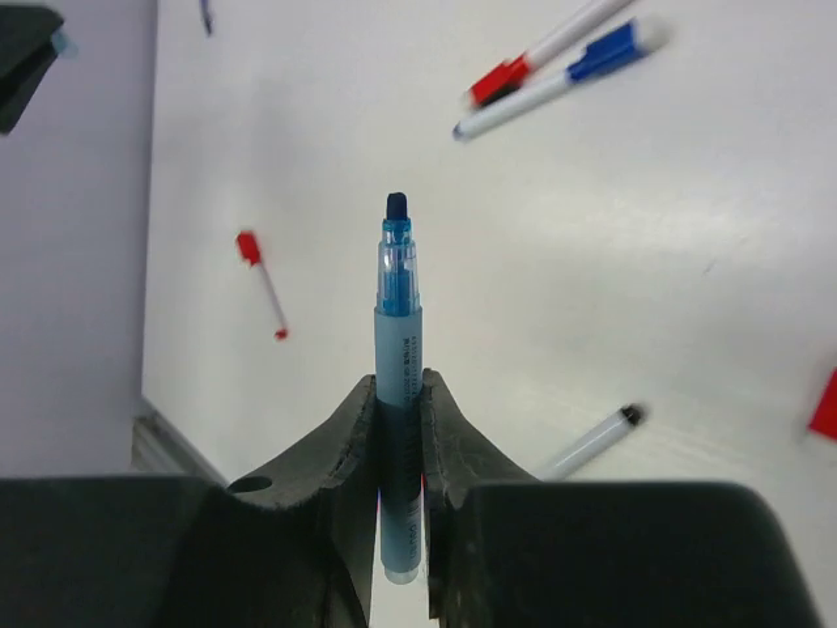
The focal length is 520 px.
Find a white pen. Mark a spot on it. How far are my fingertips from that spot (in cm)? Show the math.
Where the fingertips would meet: at (402, 384), depth ≈ 14.9 cm
White pen: at (637, 38), depth ≈ 20.6 cm
Ahead = object depth − fingertip depth = 20.6 − 14.9 = 5.7 cm
Right of the fingertips ≈ 9.2 cm
Down from the fingertips ≈ -13.2 cm
Distance = √(ahead² + right² + down²) = √(5.7² + 9.2² + (-13.2)²) = 17.1 cm
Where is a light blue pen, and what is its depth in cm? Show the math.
Pixel: (399, 306)
Edges: (377, 387), (420, 387)
Span in the image = 420 − 377 = 43 px
True span ≈ 1.0 cm
Depth = focal length × true span ÷ span in the image = 520 × 1.0 ÷ 43 = 12.1 cm
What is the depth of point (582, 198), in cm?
23.8
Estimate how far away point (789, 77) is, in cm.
18.0
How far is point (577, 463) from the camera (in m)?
0.240
